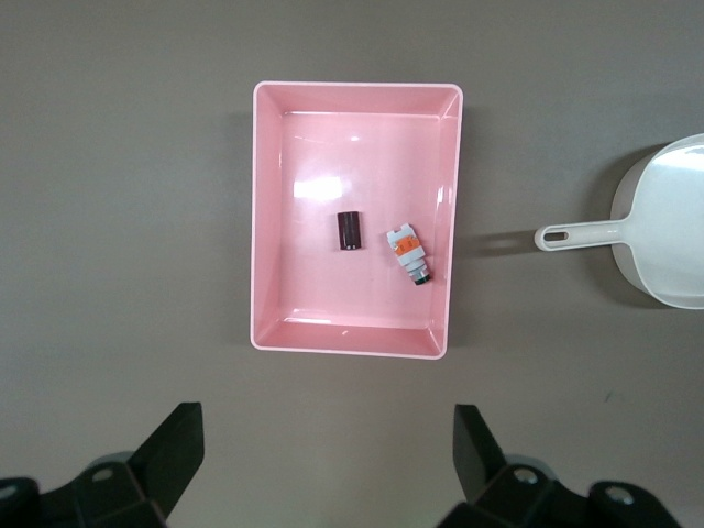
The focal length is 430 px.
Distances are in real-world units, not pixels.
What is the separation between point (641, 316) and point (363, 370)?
1.322 feet

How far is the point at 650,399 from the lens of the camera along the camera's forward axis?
60.9 centimetres

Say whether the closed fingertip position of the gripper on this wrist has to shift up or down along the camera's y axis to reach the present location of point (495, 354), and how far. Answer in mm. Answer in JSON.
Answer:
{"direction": "down", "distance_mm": 62}

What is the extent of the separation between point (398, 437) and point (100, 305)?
0.489 m

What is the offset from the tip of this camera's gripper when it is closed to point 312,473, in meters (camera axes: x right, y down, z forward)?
(-0.055, 0.250, 0.483)

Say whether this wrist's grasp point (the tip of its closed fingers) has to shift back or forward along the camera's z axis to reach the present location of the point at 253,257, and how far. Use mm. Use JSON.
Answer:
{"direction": "forward", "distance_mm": 357}

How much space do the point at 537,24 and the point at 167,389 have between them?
2.430 feet

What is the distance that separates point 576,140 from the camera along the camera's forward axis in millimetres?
579

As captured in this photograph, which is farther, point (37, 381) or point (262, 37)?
point (37, 381)

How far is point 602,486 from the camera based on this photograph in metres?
0.100

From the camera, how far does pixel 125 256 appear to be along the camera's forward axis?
62.8cm

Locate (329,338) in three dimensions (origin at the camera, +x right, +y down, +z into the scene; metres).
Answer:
(-0.035, 0.093, 0.569)

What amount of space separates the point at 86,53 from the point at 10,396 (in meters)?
0.532

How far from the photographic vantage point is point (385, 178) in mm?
597

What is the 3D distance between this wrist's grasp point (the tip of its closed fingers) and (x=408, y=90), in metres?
0.434

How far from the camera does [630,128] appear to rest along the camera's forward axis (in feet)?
1.882

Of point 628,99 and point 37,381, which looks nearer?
point 628,99

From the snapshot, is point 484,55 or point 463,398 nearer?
point 484,55

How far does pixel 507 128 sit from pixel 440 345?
31.1cm

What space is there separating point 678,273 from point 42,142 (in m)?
0.925

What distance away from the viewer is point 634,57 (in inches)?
22.22

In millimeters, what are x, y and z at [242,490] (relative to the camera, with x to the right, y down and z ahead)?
(-175, 343, 656)

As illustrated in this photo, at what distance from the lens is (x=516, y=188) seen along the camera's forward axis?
59.0cm

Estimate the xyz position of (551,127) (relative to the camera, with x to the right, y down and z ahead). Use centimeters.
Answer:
(26.8, -19.4, 57.9)

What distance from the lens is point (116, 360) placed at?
2.116 ft
